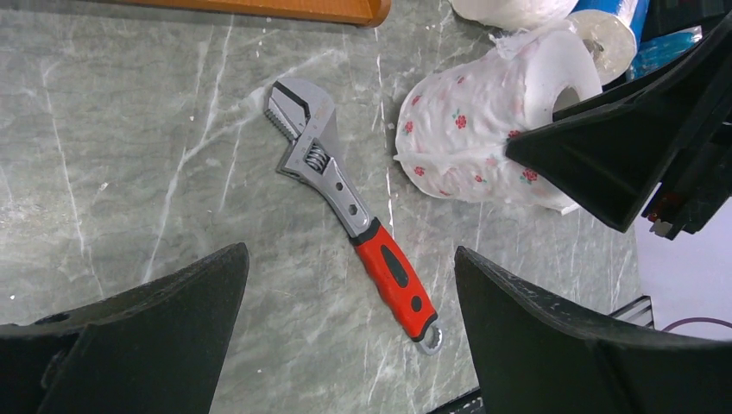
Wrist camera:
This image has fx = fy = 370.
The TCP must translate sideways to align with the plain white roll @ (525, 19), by 16.7 centimeters to the right.
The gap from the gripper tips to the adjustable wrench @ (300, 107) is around 14.5 centimeters.
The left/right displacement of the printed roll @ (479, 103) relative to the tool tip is 7.9 centimeters to the right.
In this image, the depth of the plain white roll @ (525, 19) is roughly 37.9 centimeters.
